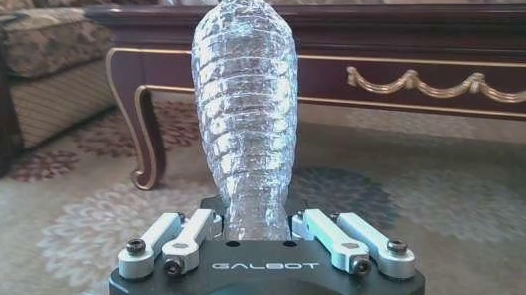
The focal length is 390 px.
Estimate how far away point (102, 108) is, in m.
1.659
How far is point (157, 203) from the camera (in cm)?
106.0
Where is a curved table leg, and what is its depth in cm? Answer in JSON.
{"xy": [132, 95], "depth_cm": 102.7}
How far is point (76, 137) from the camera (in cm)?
151.3
